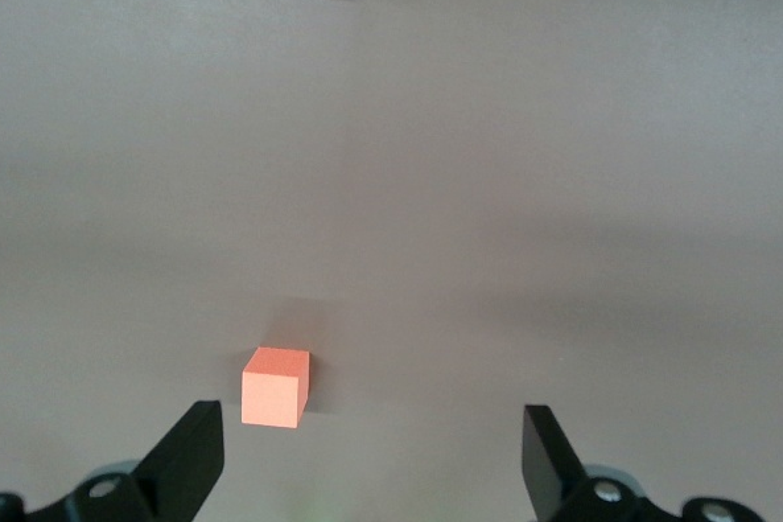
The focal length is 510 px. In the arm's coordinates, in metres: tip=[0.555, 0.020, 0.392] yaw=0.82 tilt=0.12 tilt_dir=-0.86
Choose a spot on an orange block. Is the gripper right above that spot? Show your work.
Orange block: at (275, 387)
Going straight down, the gripper lands at: (402, 197)
Offset right in the picture ≈ -0.138 m
Offset up in the picture ≈ -0.196 m
Picture right, in the arm's axes = (cos(yaw), sin(yaw)) = (cos(0.82), sin(0.82)) = (0.682, 0.731)
Picture up, in the arm's axes = (-sin(yaw), cos(yaw)) = (-0.731, 0.682)
Move = offset right × picture right + offset up × picture up = -0.138 × (0.682, 0.731) + (-0.196) × (-0.731, 0.682) = (0.049, -0.235) m
Target = tip + move = (0.555, 0.020) + (0.049, -0.235) = (0.604, -0.215) m
Distance to move = √(0.049² + (-0.235)²) = 0.240 m
Lined up (within 0.02 m)? 0.240 ≥ 0.02, so no
